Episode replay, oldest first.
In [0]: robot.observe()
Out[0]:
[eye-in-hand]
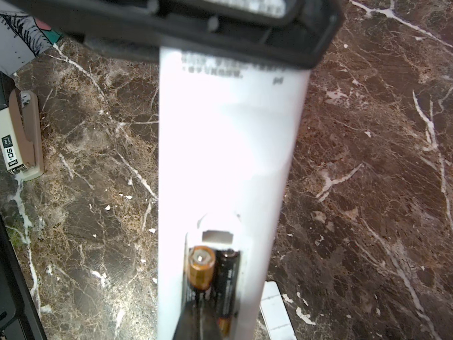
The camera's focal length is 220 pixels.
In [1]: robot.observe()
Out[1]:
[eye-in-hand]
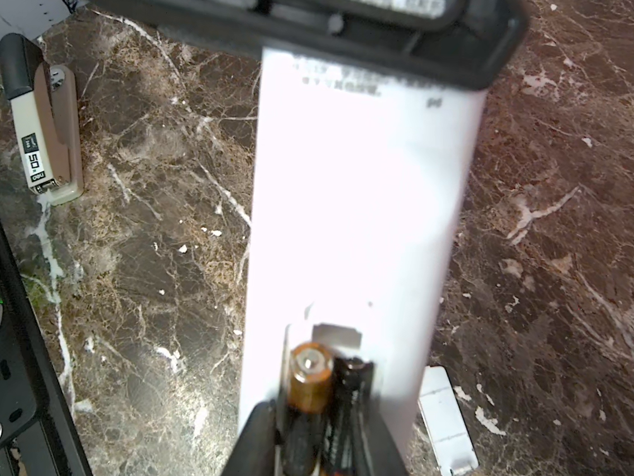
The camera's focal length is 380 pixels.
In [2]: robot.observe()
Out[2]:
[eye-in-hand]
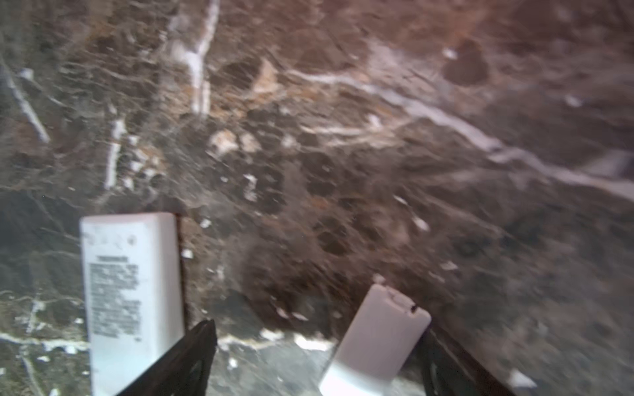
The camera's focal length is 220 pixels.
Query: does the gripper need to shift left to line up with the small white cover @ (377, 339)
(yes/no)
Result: No
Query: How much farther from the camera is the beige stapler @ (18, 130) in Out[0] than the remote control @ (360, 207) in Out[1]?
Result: 23.1cm
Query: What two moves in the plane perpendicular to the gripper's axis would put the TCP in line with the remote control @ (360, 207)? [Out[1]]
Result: 1.2cm right, 4.9cm up
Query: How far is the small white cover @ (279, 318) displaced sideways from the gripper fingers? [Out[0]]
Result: 9.1cm right
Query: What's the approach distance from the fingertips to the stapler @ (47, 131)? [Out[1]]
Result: 27.1cm
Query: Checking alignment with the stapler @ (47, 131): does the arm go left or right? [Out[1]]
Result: Left
